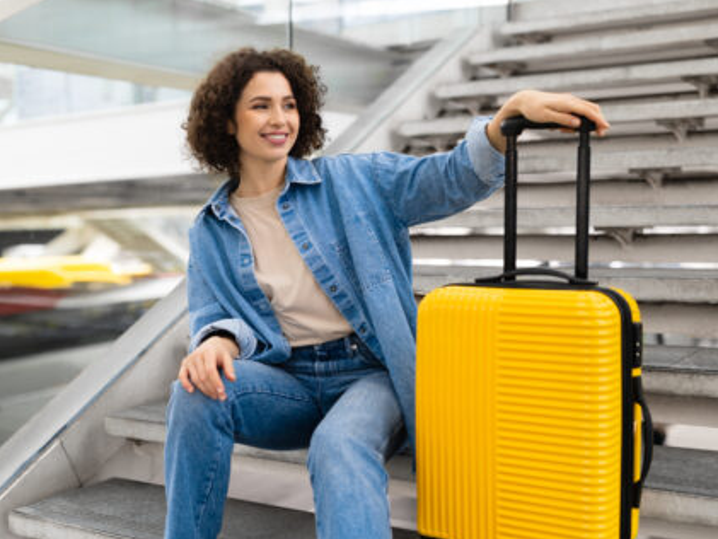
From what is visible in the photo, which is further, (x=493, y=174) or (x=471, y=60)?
(x=471, y=60)

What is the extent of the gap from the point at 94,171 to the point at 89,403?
1.43m

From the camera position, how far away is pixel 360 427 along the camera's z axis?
133cm

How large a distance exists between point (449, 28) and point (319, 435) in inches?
114

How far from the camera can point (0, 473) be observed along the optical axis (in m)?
1.82

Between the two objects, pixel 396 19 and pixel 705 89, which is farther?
pixel 396 19

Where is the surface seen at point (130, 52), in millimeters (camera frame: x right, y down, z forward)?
(-707, -672, 2533)

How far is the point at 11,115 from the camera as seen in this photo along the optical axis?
2.66 metres

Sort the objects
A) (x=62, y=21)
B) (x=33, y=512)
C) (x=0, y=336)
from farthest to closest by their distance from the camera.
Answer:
(x=0, y=336) > (x=62, y=21) > (x=33, y=512)

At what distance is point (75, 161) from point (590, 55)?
2058 millimetres

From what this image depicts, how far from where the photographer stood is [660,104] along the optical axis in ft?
8.84

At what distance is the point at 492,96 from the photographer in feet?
10.7

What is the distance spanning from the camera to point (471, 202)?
1492mm

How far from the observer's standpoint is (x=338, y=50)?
131 inches

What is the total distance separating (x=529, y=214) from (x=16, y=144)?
176cm

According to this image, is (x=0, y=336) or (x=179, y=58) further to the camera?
(x=0, y=336)

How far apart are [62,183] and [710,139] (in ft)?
7.92

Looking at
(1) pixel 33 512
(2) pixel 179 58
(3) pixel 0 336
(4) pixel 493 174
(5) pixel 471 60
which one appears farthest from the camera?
(3) pixel 0 336

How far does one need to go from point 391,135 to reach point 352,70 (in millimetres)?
468

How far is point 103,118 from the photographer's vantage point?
9.08ft

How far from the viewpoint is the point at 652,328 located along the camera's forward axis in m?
2.06

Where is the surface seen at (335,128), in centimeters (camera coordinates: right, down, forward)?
(-9, -54, 315)

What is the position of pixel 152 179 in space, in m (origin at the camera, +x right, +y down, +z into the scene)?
(-0.87, -0.38, 3.46)
